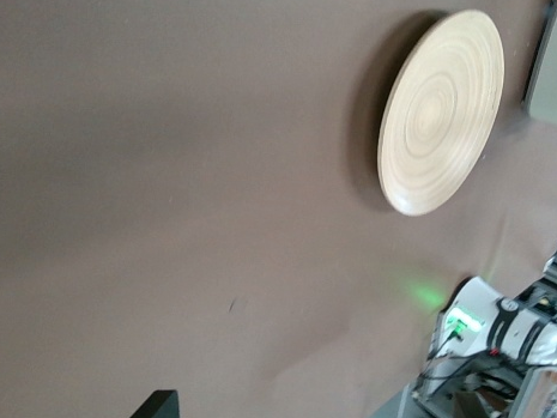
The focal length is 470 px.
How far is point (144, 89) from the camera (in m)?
0.39
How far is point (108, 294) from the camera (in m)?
0.45
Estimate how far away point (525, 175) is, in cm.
113.2
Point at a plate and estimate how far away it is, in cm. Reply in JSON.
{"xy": [440, 113], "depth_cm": 71.8}
